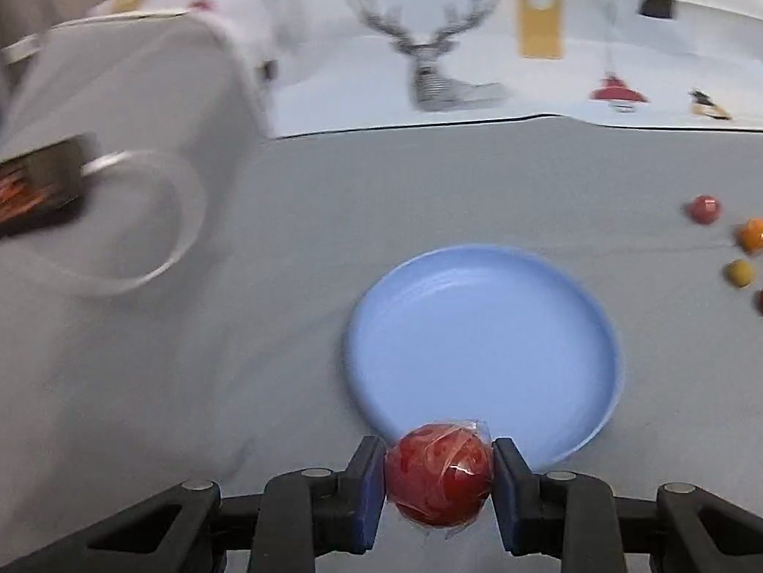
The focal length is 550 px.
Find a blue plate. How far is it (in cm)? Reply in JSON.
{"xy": [427, 298], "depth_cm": 43.3}
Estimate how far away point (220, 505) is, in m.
0.092
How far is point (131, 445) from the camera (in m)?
0.266
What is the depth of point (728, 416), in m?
0.388
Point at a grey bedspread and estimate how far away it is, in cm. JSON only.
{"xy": [530, 181], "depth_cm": 54.4}
